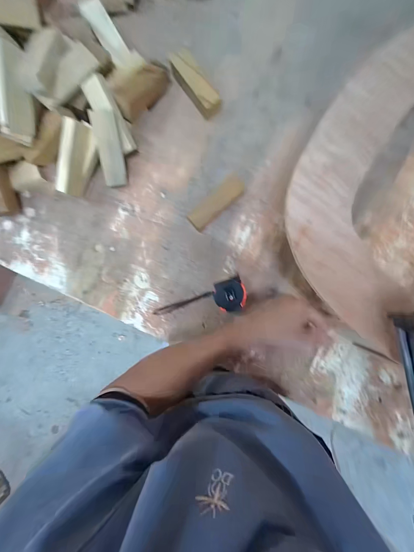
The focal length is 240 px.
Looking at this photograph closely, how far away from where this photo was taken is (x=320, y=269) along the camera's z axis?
368mm

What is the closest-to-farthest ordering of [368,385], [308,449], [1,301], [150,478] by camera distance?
1. [150,478]
2. [308,449]
3. [368,385]
4. [1,301]

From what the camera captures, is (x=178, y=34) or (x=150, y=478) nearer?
(x=150, y=478)

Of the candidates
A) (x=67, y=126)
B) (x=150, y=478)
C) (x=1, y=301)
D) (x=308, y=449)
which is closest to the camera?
(x=150, y=478)

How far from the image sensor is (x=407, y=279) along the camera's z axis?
1.668 feet

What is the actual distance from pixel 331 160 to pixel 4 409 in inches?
70.05

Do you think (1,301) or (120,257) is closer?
(120,257)

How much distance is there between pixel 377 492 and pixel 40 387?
6.409 ft

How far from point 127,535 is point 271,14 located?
2.722 ft

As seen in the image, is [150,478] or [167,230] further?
[167,230]

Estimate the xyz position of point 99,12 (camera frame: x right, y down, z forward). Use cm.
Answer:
(-20.9, -51.5, 46.0)

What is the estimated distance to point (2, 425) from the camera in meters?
1.264

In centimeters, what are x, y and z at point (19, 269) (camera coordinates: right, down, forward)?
(-39.3, -1.4, 49.5)

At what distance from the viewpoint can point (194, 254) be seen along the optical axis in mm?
505

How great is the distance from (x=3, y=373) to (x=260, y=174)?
1.552 m

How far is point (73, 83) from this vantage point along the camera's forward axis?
0.422 m

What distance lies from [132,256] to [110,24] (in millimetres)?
461

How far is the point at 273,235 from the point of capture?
0.506 m

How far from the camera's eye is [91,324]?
4.088ft

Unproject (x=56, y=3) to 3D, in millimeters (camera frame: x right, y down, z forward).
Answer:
(-307, -558, 482)

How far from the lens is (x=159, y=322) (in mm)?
501

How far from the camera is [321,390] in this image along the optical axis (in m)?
0.502

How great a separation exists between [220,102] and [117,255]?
1.235 feet
